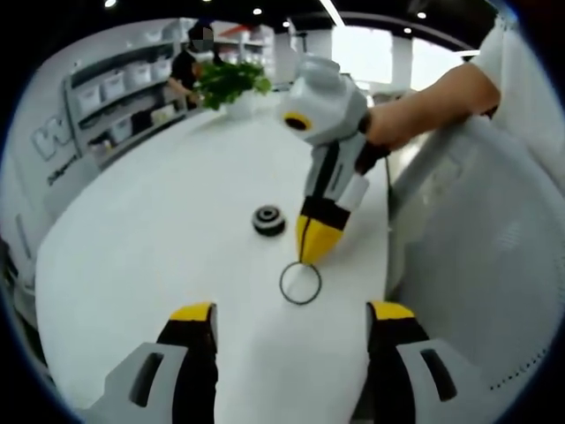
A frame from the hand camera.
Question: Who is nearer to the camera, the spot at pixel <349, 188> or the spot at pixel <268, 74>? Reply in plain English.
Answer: Weighing the spot at pixel <349, 188> against the spot at pixel <268, 74> for camera distance, the nearer is the spot at pixel <349, 188>.

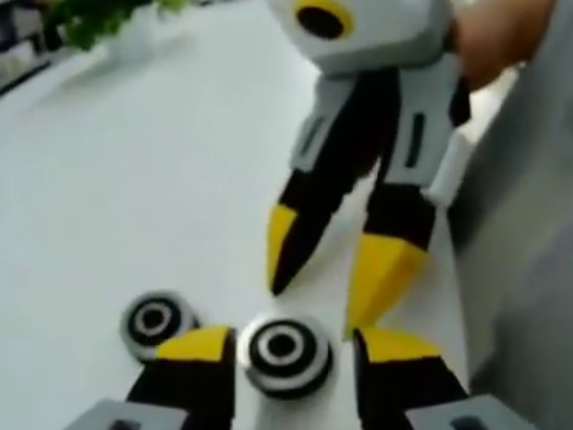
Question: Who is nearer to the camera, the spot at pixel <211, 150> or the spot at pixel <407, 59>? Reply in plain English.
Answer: Weighing the spot at pixel <211, 150> against the spot at pixel <407, 59> for camera distance, the nearer is the spot at pixel <407, 59>.

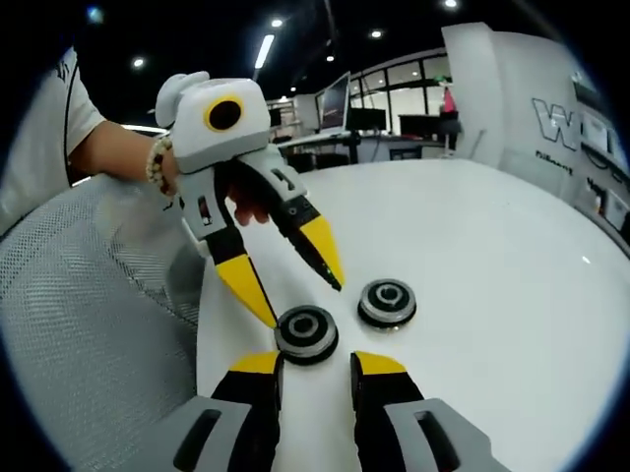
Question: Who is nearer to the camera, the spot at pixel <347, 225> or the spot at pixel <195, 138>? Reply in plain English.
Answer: Weighing the spot at pixel <347, 225> against the spot at pixel <195, 138> for camera distance, the nearer is the spot at pixel <195, 138>.

